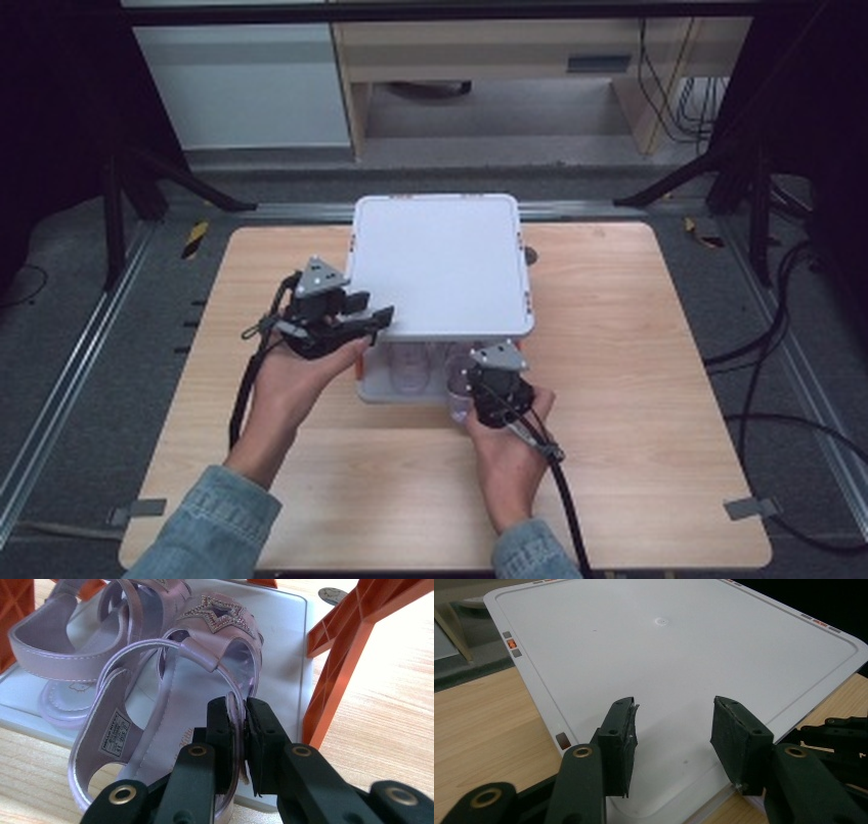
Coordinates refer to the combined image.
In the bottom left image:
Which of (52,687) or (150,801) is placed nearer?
(150,801)

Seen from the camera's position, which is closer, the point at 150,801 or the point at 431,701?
the point at 150,801

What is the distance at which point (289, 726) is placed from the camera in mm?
163

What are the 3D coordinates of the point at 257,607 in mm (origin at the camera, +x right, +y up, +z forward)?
(46, 106, 250)

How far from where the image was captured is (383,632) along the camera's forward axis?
0.259 metres

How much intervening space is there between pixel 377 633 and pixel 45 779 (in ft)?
1.120

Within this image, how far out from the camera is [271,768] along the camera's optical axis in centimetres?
7.4

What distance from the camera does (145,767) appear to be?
11.5 cm

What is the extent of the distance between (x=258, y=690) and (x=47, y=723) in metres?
0.153

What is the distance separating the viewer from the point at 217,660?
93mm

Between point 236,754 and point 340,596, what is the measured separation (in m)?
0.314

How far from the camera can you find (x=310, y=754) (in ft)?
0.220

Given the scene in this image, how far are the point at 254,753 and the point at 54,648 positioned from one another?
0.146 metres

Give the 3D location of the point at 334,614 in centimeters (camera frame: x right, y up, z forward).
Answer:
(8.8, 6.5, 16.5)

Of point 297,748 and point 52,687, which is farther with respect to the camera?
point 52,687

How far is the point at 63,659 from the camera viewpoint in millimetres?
109

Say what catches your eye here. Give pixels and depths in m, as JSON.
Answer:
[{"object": "sandal", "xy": [169, 722], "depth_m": 0.134}]

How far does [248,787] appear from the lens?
0.439 feet
